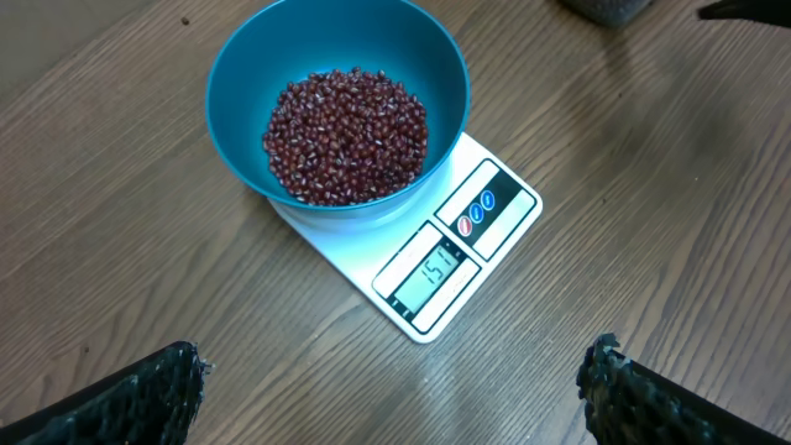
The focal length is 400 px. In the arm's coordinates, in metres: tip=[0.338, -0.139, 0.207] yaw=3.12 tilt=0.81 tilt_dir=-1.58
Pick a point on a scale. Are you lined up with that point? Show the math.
Scale: pixel (418, 252)
Going straight down, the gripper lands at: (403, 368)
Gap right in the image ≈ 0.011 m
Gap up in the image ≈ 0.082 m
Image right, in the arm's axes = (cos(yaw), sin(yaw)) = (cos(3.12), sin(3.12)) = (-1.000, 0.022)
Image up, in the arm's axes = (-sin(yaw), cos(yaw)) = (-0.022, -1.000)
Move = gap right × image right + gap up × image up = 0.011 × (-1.000, 0.022) + 0.082 × (-0.022, -1.000) = (-0.013, -0.082) m
Target = tip + move = (0.338, -0.139) + (-0.013, -0.082) = (0.325, -0.221) m
Distance to move = √((-0.013)² + (-0.082)²) = 0.083 m
Lined up (within 0.02 m)? 0.083 ≥ 0.02, so no
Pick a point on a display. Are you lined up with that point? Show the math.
Display: pixel (427, 278)
Going straight down, the gripper lands at: (403, 368)
Gap right in the image ≈ 0.017 m
Gap up in the image ≈ 0.063 m
Image right, in the arm's axes = (cos(yaw), sin(yaw)) = (cos(3.12), sin(3.12)) = (-1.000, 0.022)
Image up, in the arm's axes = (-sin(yaw), cos(yaw)) = (-0.022, -1.000)
Move = gap right × image right + gap up × image up = 0.017 × (-1.000, 0.022) + 0.063 × (-0.022, -1.000) = (-0.018, -0.063) m
Target = tip + move = (0.338, -0.139) + (-0.018, -0.063) = (0.320, -0.202) m
Distance to move = √((-0.018)² + (-0.063)²) = 0.066 m
Lined up (within 0.02 m)? 0.066 ≥ 0.02, so no
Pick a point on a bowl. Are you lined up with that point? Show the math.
Bowl: pixel (309, 36)
Going straight down, the gripper lands at: (403, 368)
Gap right in the image ≈ -0.070 m
Gap up in the image ≈ 0.233 m
Image right, in the arm's axes = (cos(yaw), sin(yaw)) = (cos(3.12), sin(3.12)) = (-1.000, 0.022)
Image up, in the arm's axes = (-sin(yaw), cos(yaw)) = (-0.022, -1.000)
Move = gap right × image right + gap up × image up = -0.070 × (-1.000, 0.022) + 0.233 × (-0.022, -1.000) = (0.065, -0.235) m
Target = tip + move = (0.338, -0.139) + (0.065, -0.235) = (0.403, -0.374) m
Distance to move = √(0.065² + (-0.235)²) = 0.244 m
Lined up (within 0.02 m)? 0.244 ≥ 0.02, so no
